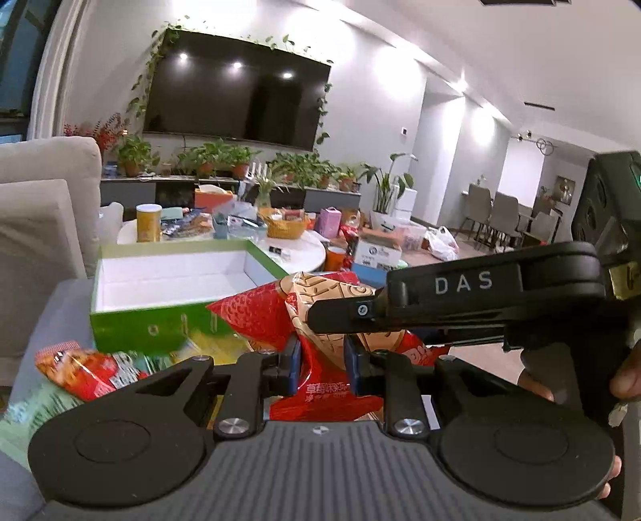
- the depth at point <213, 46>?
- 1.69 m
- How far does the camera sit from point <309, 130>?
- 2.40 m
- Which is the more distant of point <253, 195> and point <154, 41>?
- point <154, 41>
- Where along the depth axis is point <255, 156>, counting from the camera?
- 2.26 m
